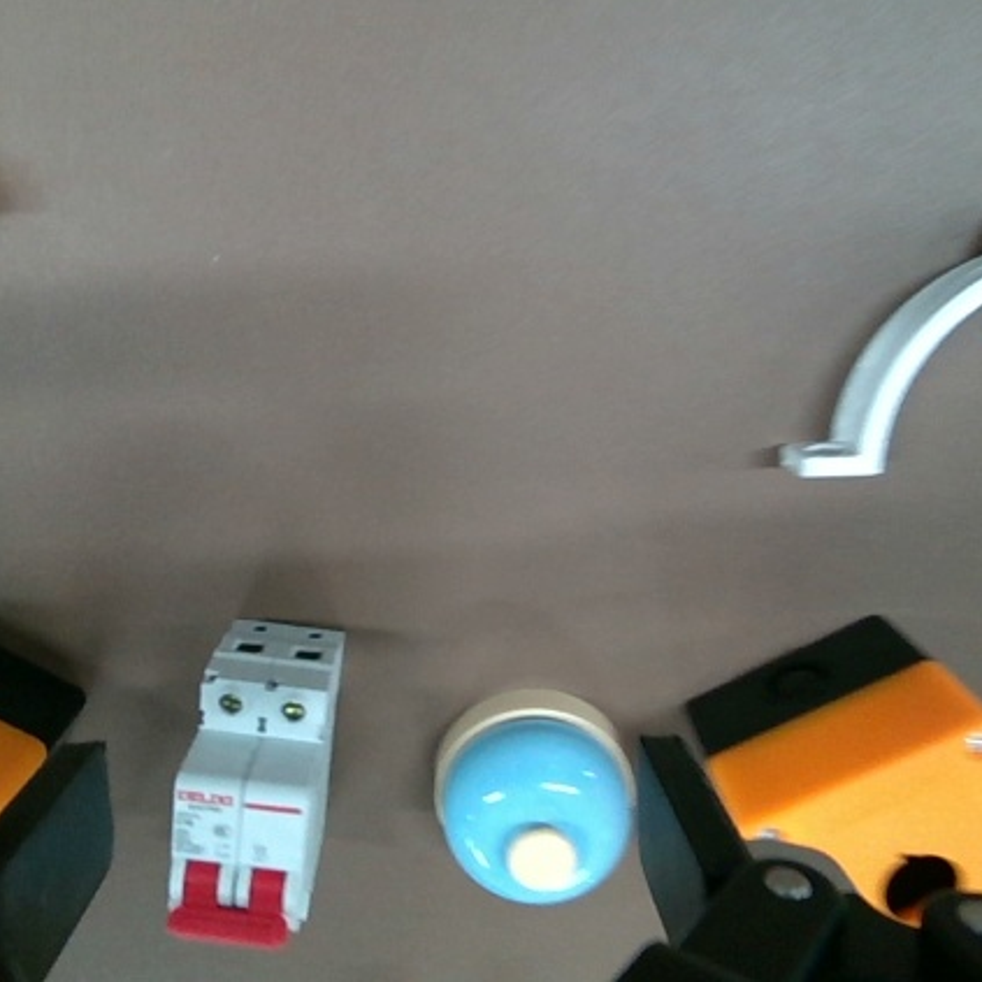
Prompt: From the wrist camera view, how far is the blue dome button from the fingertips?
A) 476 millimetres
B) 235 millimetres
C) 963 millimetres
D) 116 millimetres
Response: D)

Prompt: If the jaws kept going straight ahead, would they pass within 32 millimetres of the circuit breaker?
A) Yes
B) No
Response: B)

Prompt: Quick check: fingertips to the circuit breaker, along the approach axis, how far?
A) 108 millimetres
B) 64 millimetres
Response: B)

